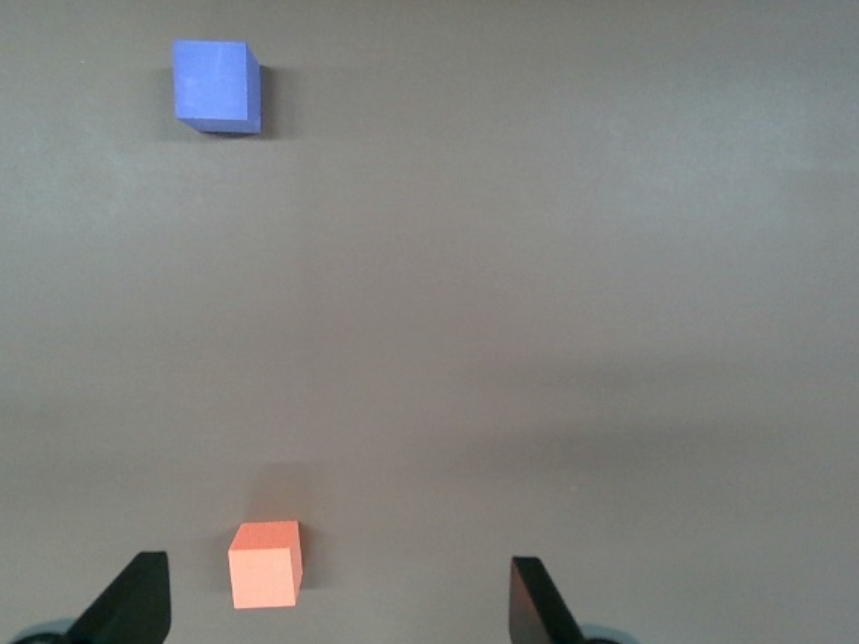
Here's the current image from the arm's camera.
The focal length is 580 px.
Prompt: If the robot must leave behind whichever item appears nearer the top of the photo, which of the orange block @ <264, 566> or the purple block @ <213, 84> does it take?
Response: the orange block

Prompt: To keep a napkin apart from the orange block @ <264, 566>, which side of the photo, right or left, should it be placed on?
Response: right

